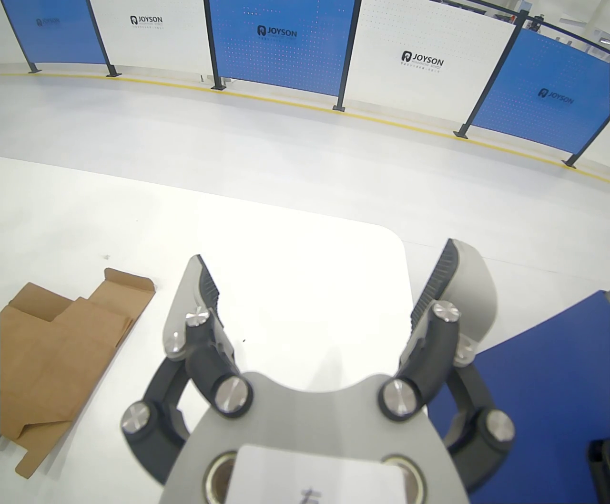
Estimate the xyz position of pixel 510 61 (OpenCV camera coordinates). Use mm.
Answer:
(1874, -1701, 2027)

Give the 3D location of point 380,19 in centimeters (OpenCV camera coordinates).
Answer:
(63.7, -208.5, 205.7)

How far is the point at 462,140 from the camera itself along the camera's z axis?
2.624 meters

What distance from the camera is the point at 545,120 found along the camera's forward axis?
7.474ft

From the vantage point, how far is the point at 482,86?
7.427ft

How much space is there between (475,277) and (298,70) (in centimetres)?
314.2

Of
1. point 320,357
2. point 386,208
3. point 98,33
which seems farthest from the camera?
point 98,33

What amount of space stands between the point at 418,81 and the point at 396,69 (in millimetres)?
265

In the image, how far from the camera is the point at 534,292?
4.361ft

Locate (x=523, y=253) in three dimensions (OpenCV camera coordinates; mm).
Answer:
(1449, 90, 1533)

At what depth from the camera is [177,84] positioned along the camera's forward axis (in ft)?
9.283

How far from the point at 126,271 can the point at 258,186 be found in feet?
4.636

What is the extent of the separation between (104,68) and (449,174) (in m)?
4.475

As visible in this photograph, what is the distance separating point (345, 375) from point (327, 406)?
0.250 metres

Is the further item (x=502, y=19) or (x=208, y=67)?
(x=208, y=67)

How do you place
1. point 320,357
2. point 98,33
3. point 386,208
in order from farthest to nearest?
point 98,33
point 386,208
point 320,357

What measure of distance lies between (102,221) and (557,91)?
3.579 metres

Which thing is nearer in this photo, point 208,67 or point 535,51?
point 535,51

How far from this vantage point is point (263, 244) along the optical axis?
388 mm

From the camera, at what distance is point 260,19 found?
2226 millimetres

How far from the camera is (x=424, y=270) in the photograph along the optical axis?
135.2cm

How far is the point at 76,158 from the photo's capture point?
161.3 cm

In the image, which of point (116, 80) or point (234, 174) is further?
point (116, 80)
